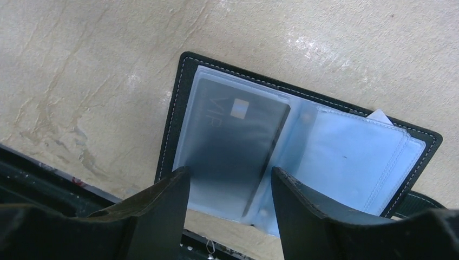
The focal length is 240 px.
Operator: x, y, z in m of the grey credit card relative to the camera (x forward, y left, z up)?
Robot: (0.137, -0.003, 0.008)
